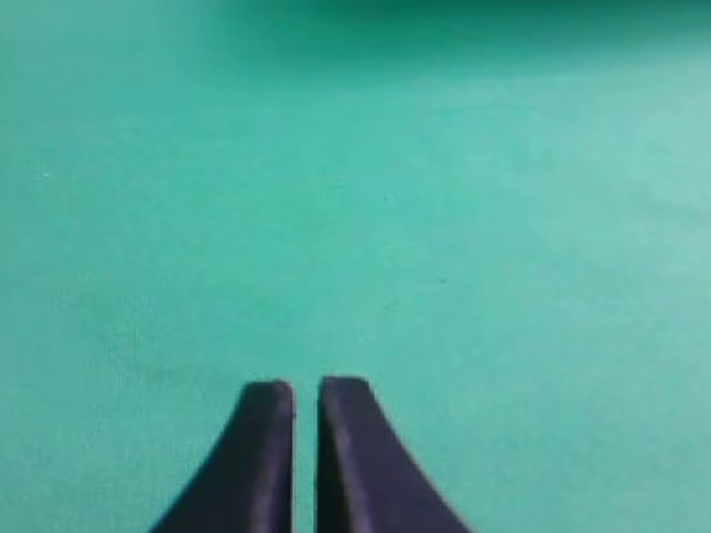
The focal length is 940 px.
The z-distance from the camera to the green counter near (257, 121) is 0.384 metres.
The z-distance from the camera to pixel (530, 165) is 0.362 metres.
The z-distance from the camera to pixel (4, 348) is 0.293 metres.
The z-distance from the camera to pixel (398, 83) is 0.405 metres.
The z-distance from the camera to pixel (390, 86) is 0.403 metres.
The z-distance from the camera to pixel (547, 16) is 0.447 metres.
